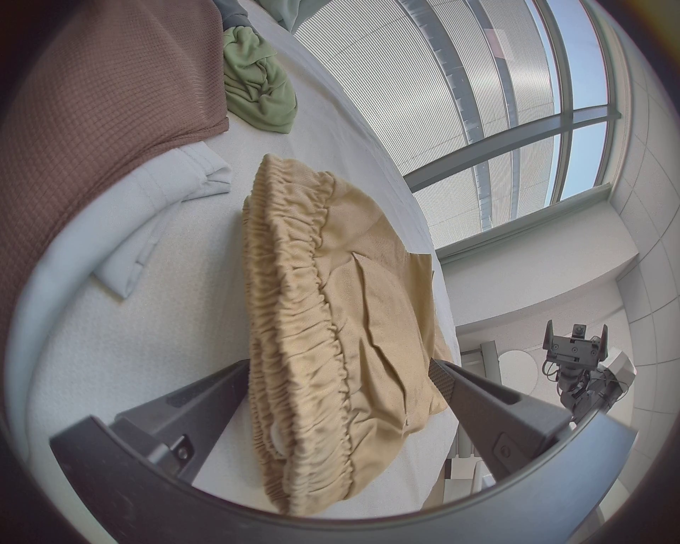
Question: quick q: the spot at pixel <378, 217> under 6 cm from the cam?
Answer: No.

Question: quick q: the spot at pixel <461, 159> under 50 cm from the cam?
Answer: No.

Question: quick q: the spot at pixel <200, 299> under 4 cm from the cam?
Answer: No.

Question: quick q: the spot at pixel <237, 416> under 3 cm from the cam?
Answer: No.

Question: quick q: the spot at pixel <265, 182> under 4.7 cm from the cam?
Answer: No.

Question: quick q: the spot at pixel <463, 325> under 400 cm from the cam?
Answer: Yes.

